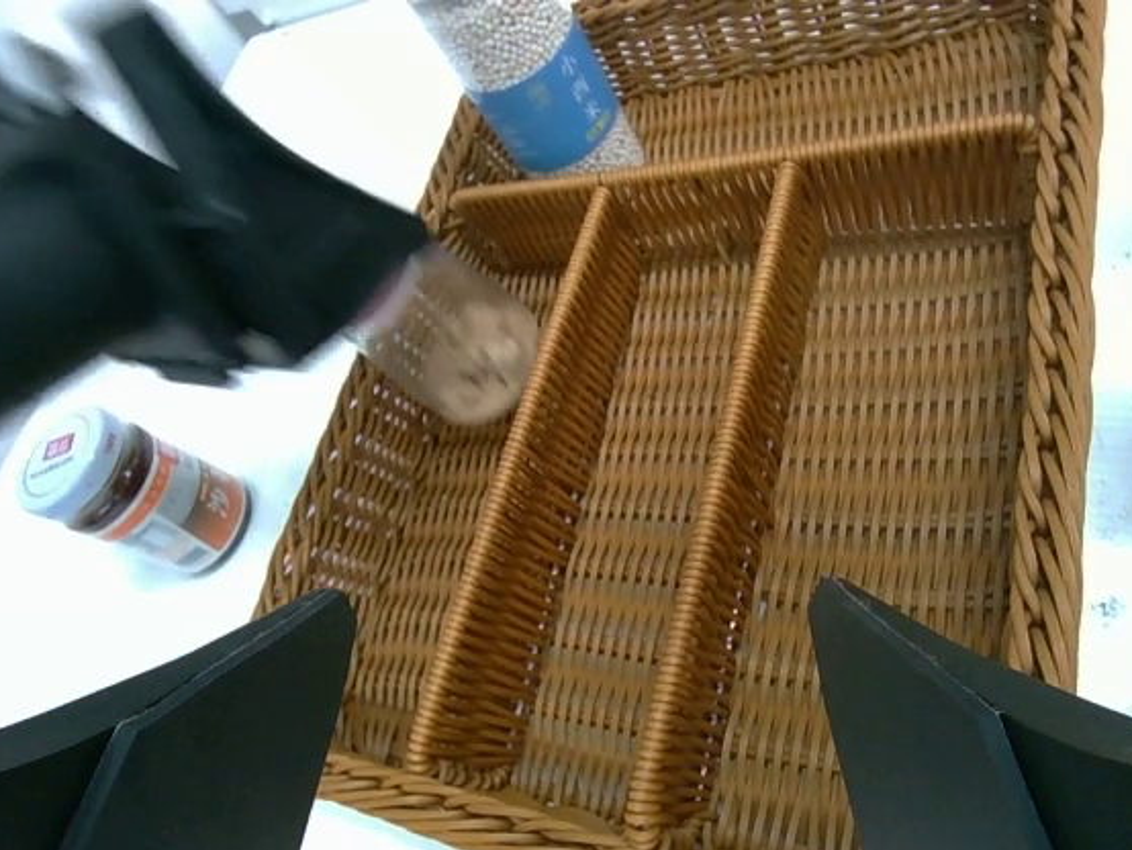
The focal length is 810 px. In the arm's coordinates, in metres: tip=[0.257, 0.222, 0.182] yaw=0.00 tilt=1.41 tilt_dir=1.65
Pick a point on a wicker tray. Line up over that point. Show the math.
Wicker tray: at (818, 356)
Where the gripper would land: (792, 755)
Offset right in the image ~ 0.031 m
Offset up in the image ~ 0.155 m
Image right, in the arm's axes = (cos(yaw), sin(yaw)) = (cos(0.00), sin(0.00)) = (1.000, 0.000)
Image up, in the arm's axes = (-sin(yaw), cos(yaw)) = (0.000, 1.000)
Move = offset right * image right + offset up * image up = 0.031 * (1.000, 0.000) + 0.155 * (0.000, 1.000) = (0.031, 0.155) m
Target = tip + move = (0.257, 0.222) + (0.031, 0.155) = (0.288, 0.377) m
Distance to move = sqrt(0.031**2 + 0.155**2) = 0.158 m
Already lined up (within 0.02 m)? 0.158 >= 0.02, so no
